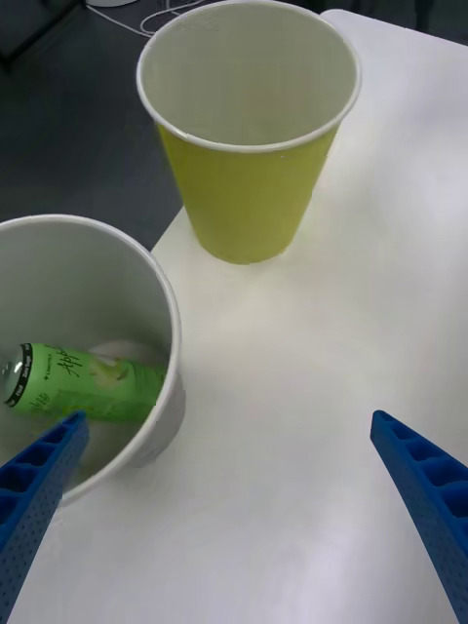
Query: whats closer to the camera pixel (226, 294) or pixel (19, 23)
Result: pixel (226, 294)
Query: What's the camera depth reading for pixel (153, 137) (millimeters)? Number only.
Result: 1666
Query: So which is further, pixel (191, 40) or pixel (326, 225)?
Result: pixel (326, 225)
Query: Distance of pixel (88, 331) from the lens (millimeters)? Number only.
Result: 446
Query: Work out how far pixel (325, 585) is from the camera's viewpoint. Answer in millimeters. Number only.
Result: 385
